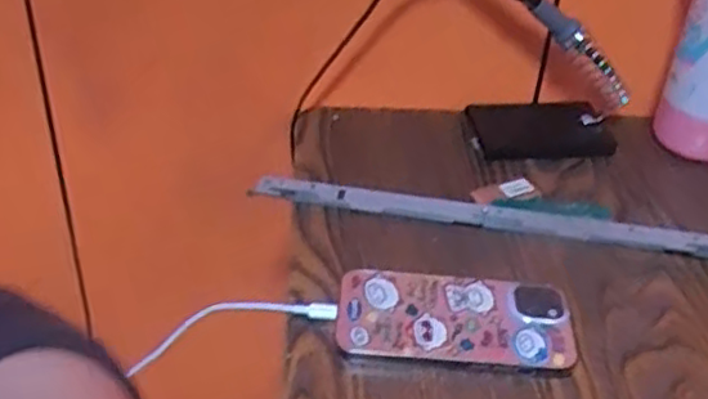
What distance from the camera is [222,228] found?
1.145 m

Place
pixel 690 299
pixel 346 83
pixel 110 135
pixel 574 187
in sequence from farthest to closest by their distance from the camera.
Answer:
pixel 110 135 → pixel 346 83 → pixel 574 187 → pixel 690 299

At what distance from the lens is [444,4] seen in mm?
624

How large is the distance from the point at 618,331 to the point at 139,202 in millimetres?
746

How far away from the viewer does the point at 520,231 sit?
1.882ft

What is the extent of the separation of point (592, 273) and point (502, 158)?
0.424ft

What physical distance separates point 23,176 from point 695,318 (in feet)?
2.304

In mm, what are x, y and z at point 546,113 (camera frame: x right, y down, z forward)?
(161, -72, 663)

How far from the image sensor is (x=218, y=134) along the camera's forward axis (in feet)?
3.059

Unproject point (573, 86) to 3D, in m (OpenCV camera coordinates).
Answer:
(0.182, -0.093, 0.654)

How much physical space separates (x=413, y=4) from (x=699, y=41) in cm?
21.6

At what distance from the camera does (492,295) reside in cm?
51.1

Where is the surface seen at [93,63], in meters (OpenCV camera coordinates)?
(-0.273, -0.143, 0.837)

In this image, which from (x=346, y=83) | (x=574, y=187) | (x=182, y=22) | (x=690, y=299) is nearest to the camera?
(x=690, y=299)

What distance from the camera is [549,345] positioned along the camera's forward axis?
0.482 meters

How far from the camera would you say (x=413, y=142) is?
667 mm

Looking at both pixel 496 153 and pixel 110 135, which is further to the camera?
pixel 110 135

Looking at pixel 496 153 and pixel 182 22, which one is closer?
pixel 496 153

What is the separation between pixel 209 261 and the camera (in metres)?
1.196

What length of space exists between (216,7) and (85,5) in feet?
0.387

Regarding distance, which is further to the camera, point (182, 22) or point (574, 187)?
point (182, 22)

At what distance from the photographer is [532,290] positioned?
51.8 cm

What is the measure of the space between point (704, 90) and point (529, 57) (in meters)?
0.161
